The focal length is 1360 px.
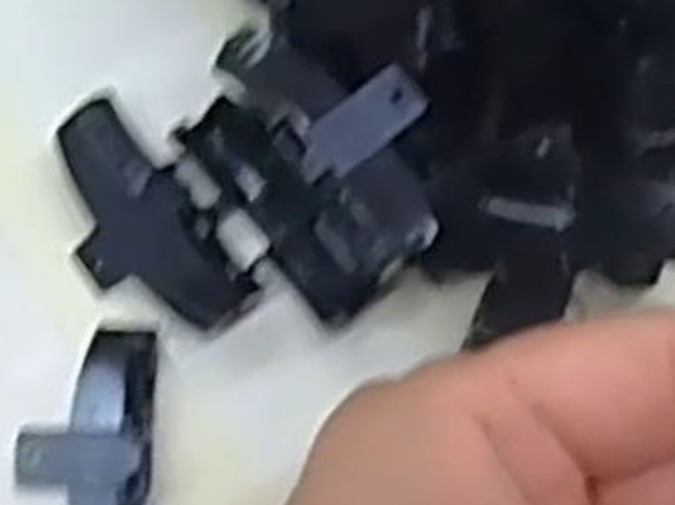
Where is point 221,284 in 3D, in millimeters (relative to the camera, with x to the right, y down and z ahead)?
(-18, 5, 213)

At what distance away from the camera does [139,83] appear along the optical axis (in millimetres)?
225

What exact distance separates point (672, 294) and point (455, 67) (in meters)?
0.054

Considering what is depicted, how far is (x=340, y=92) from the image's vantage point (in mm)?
206

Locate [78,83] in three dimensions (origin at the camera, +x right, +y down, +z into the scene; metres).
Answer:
(-0.044, -0.028, 0.226)

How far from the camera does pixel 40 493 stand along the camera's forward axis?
21.8cm

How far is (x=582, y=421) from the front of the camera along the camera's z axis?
7.13 inches

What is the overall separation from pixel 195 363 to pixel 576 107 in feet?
0.240

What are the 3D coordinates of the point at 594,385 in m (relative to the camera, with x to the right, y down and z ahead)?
(0.034, 0.017, 0.183)

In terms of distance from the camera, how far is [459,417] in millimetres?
179

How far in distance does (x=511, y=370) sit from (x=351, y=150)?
42 millimetres

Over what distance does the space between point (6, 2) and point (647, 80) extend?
0.107m

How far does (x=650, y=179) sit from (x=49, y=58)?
0.101m

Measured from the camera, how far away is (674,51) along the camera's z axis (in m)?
0.206

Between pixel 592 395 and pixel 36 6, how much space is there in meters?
0.113

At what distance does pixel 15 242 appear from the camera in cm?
22.2

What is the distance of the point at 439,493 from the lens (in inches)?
6.77

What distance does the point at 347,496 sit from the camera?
0.175 m
